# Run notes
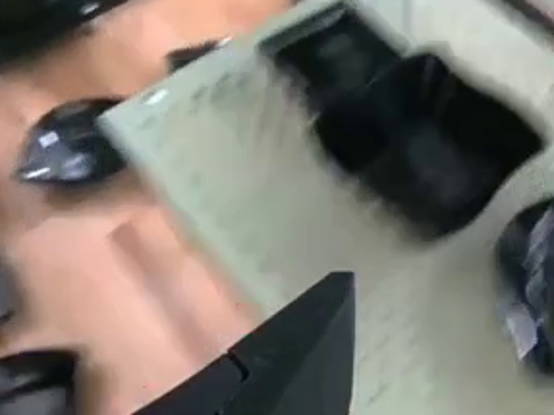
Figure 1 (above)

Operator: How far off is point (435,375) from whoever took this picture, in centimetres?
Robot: ~26 cm
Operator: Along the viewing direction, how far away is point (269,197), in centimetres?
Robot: ~32 cm
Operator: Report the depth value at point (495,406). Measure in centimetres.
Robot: ~25 cm
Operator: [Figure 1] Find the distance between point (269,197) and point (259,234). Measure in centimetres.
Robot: ~2 cm
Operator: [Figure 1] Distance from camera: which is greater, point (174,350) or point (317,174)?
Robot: point (174,350)
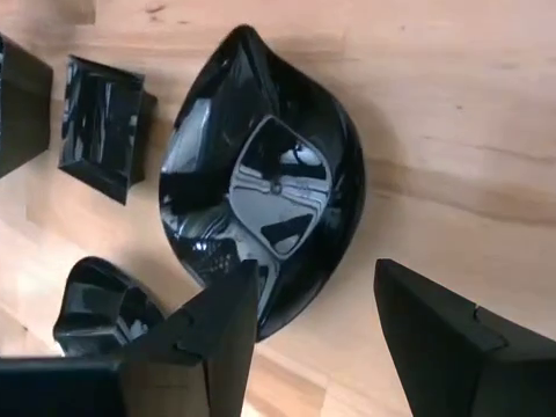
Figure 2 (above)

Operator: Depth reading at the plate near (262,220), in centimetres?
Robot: ~12 cm
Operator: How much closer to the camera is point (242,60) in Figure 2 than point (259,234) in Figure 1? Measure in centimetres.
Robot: 19 cm
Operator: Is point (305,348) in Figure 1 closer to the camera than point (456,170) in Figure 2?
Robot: yes
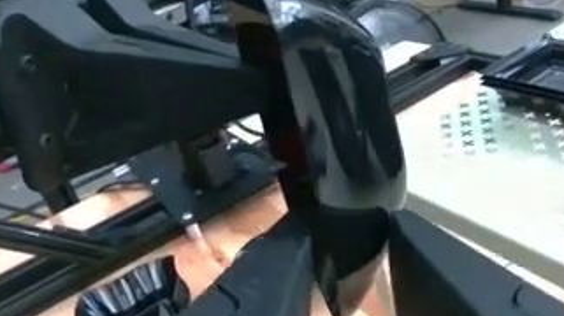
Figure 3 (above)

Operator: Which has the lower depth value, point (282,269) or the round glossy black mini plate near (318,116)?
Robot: point (282,269)
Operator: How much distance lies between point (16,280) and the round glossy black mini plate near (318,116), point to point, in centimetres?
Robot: ~55 cm
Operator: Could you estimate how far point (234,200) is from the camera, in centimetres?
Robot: ~59 cm
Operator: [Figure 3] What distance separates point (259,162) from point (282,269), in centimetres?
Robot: ~54 cm
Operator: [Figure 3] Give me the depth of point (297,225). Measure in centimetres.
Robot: ~10 cm
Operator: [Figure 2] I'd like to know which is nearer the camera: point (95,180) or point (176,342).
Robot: point (176,342)
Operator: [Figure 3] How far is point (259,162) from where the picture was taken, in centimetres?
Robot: ~62 cm
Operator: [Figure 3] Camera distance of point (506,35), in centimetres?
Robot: ~292 cm
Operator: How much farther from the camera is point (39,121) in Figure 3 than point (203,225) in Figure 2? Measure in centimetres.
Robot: 4 cm
